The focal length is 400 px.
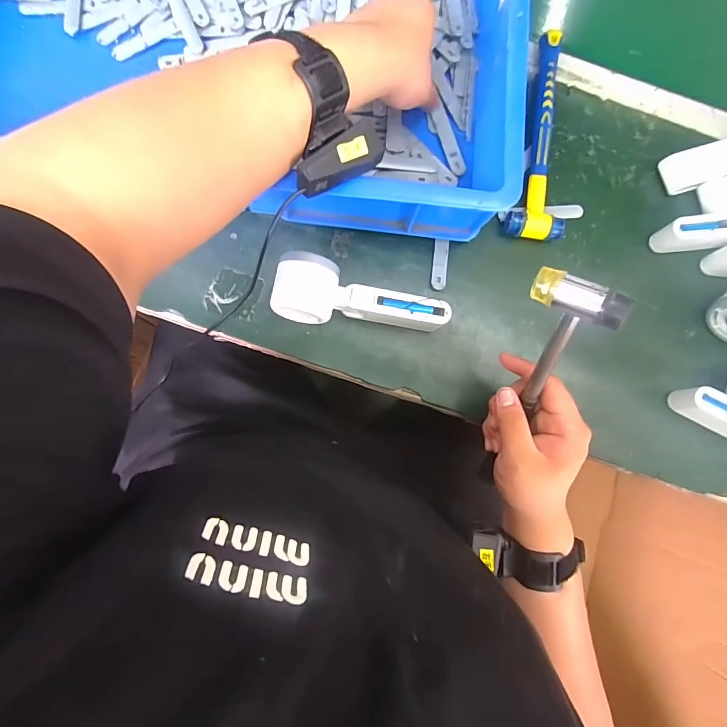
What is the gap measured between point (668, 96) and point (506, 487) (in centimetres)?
49.9

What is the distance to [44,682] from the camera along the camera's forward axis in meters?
0.120

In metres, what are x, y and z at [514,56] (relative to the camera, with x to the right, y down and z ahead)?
(0.135, -0.275, 0.355)

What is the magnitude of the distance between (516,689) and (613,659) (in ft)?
3.240

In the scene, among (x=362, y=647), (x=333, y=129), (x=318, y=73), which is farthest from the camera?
(x=333, y=129)

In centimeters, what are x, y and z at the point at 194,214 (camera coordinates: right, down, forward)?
(-11.2, -9.9, 26.4)

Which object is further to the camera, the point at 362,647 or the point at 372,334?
the point at 372,334

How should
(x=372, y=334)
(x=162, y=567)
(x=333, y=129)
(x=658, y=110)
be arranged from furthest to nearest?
(x=658, y=110) → (x=372, y=334) → (x=333, y=129) → (x=162, y=567)

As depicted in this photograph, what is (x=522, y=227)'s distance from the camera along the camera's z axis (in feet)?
1.362

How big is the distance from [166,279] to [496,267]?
347 mm

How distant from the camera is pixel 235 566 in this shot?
0.694 ft

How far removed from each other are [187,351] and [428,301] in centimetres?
32.2

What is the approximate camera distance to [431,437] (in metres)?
0.509

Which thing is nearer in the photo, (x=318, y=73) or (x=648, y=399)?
(x=318, y=73)

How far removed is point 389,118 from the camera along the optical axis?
42.6cm

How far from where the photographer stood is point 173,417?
49.2cm

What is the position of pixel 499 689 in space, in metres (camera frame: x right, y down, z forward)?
(0.086, 0.205, 0.250)

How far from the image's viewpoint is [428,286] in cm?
41.6

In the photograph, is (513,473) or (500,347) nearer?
(513,473)

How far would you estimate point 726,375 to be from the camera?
414 mm

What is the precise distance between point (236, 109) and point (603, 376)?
414 millimetres

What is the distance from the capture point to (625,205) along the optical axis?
45.0 cm

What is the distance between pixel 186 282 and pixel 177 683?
1.129ft
